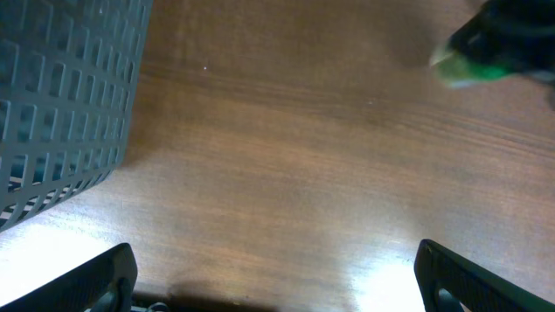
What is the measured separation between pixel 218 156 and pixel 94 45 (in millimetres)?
206

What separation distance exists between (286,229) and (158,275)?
0.671 ft

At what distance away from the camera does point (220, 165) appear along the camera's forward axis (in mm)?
421

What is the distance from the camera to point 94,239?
41.9cm

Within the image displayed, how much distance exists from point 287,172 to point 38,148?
0.949ft

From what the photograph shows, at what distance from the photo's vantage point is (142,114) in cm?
41.4

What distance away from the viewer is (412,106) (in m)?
0.43

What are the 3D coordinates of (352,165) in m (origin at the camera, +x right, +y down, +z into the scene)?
(0.113, 0.015, 0.427)

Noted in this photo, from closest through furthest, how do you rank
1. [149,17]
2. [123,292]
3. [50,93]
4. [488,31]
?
[123,292] < [50,93] < [488,31] < [149,17]

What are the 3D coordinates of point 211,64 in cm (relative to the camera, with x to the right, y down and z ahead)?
(-9.6, -13.4, 41.5)

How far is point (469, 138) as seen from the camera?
0.43 m

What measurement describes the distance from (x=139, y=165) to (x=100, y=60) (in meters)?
0.18

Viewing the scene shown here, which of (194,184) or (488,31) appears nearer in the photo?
(488,31)

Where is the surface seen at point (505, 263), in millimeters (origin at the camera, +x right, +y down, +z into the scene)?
(361, 170, 442)

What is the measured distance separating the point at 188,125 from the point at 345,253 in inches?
12.00

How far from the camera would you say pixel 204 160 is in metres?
0.42

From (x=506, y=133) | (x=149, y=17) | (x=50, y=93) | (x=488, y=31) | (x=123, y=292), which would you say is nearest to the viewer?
(x=123, y=292)

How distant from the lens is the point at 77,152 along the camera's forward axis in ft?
0.92

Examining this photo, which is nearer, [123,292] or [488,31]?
[123,292]

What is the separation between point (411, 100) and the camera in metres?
0.43

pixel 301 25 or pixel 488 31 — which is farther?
pixel 301 25

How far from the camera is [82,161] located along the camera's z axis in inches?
11.49

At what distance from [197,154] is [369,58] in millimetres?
293
